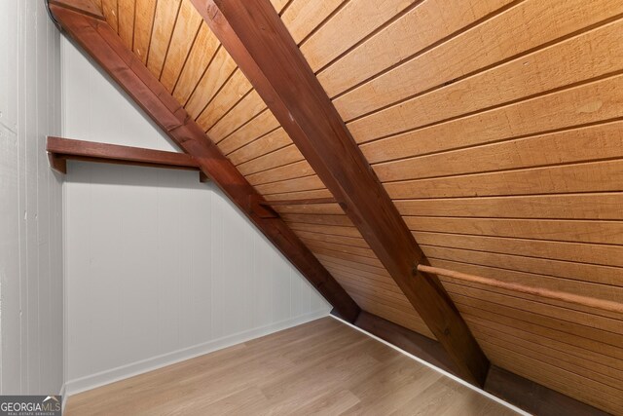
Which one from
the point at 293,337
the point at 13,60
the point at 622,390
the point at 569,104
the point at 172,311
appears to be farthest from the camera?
the point at 293,337

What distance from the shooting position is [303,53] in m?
0.86

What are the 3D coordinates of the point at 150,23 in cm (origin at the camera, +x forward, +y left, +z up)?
(110, 71, 81)

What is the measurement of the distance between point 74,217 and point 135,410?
1147 millimetres

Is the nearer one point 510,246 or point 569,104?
point 569,104

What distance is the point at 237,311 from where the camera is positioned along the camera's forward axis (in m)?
2.08

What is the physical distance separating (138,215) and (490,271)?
205cm

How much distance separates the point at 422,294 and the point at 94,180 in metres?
2.04

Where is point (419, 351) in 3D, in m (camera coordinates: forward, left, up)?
(1.94, -0.83, -1.10)

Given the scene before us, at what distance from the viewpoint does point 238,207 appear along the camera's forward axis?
2.01m

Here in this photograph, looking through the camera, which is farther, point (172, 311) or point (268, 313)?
point (268, 313)

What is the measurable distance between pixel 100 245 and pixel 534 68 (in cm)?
213

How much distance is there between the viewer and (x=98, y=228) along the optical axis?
1.54m

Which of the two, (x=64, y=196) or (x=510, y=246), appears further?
(x=64, y=196)

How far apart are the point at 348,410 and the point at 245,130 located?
5.51 ft

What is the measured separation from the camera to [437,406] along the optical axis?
1484 millimetres

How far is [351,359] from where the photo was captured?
1.90 m

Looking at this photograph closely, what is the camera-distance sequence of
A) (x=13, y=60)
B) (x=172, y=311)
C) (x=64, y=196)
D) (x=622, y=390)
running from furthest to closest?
(x=172, y=311) → (x=64, y=196) → (x=622, y=390) → (x=13, y=60)

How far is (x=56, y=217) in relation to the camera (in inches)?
51.1

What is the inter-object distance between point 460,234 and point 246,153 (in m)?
1.23

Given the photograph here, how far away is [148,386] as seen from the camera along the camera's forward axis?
1581 millimetres

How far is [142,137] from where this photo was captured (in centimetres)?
166

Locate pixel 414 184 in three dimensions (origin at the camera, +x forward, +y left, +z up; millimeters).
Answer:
(1050, -429, 98)
